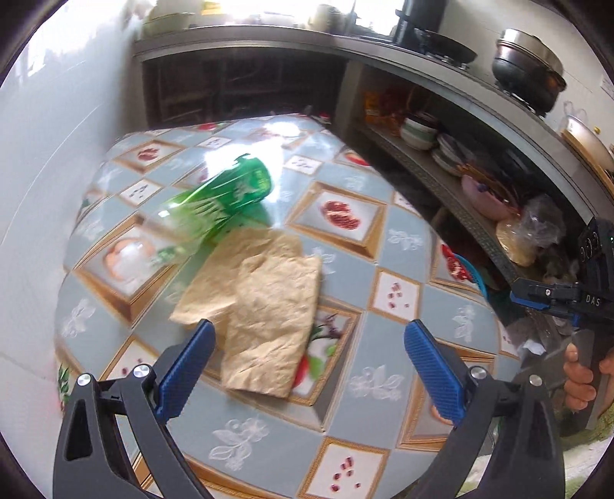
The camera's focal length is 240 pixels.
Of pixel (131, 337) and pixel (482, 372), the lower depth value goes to pixel (482, 372).
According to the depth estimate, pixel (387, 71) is 66.9 cm from the camera.
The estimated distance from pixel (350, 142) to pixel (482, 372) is 125.2 cm.
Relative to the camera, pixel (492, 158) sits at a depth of 71.5 cm.
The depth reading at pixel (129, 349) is 16.9 cm.
